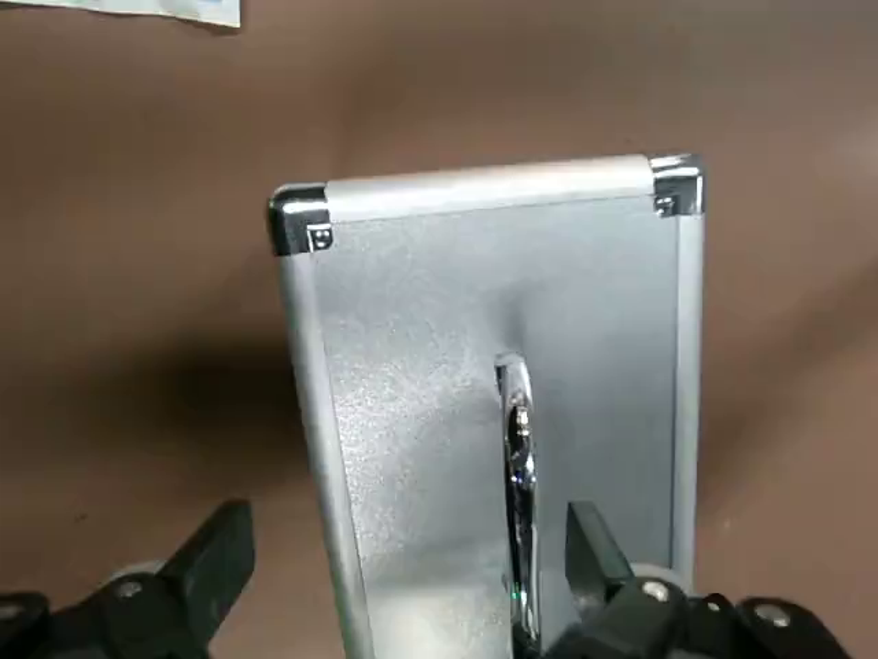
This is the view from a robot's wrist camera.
How far left/right must the TCP travel to sit in line with the metal handle at 513,378, in inches?
Something like 1.3 inches right.

How far left/right must the TCP travel to sit in line with the metal case at 559,264, in inches?
Something like 2.0 inches right.

Moving forward 0.9 inches along where it's aimed, does the hand stay short of the metal case at 559,264?
yep

How far in the gripper's pointing direction does the metal handle at 513,378 lie beyond the fingertips, in inches?
1.6 inches from the fingertips.

